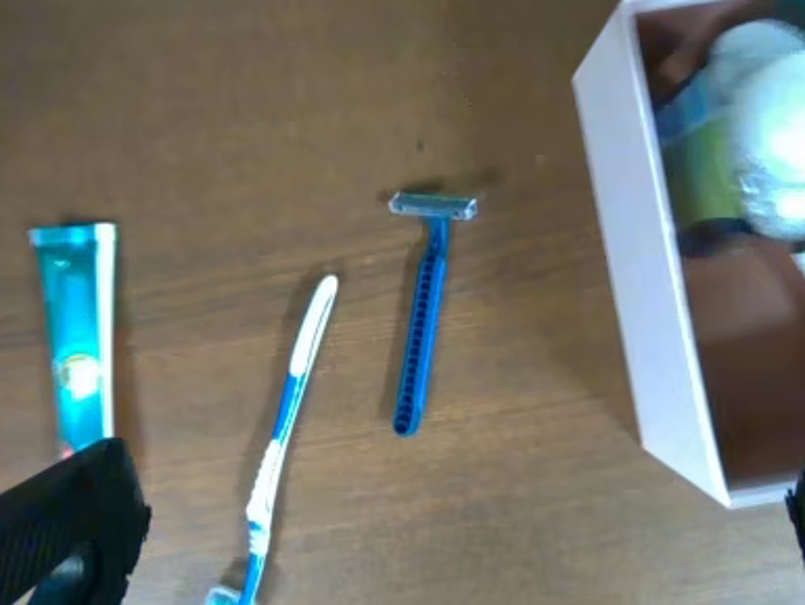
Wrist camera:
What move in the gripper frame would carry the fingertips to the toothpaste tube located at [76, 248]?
left: 18.6 centimeters, down: 7.4 centimeters and forward: 20.9 centimeters
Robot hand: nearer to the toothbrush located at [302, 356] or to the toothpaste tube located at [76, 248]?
the toothbrush
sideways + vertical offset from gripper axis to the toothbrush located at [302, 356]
left: 8.0 centimeters and down: 11.9 centimeters
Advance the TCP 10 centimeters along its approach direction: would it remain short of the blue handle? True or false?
true
